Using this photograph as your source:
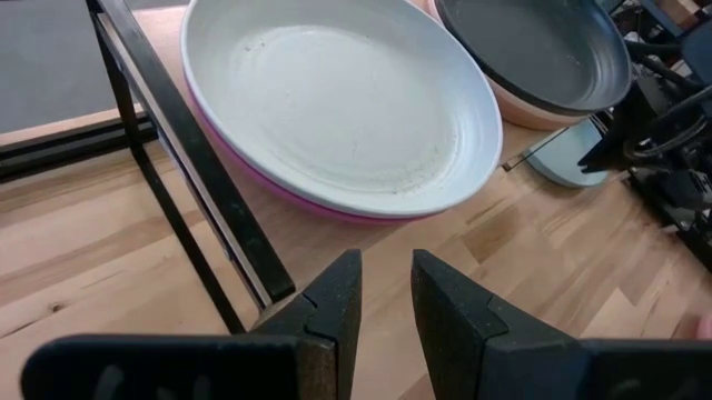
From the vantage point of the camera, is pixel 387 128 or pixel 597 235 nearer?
pixel 387 128

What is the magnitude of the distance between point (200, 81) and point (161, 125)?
0.096 ft

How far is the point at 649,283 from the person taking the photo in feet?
1.65

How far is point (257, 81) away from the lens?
0.21 meters

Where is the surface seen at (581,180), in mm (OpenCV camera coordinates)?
(333, -34, 534)

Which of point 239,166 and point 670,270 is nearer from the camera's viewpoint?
point 239,166

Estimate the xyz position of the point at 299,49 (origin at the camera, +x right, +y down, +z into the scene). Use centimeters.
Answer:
(-3.9, -10.2, 23.8)

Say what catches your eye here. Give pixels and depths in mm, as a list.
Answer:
- charcoal plate (534, 45): 351 mm
- pale grey-green plate (565, 156): 560 mm

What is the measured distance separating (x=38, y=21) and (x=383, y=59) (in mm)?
1672

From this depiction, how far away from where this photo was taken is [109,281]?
0.914ft

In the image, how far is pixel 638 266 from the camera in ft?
1.68

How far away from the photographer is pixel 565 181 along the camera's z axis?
527 millimetres

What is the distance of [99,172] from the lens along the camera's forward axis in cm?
31.0

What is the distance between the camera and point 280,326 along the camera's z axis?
0.200 ft

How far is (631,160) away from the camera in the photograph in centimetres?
39.6

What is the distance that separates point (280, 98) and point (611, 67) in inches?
12.47

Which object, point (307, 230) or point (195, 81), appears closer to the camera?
point (195, 81)

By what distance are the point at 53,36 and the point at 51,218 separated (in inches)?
58.00
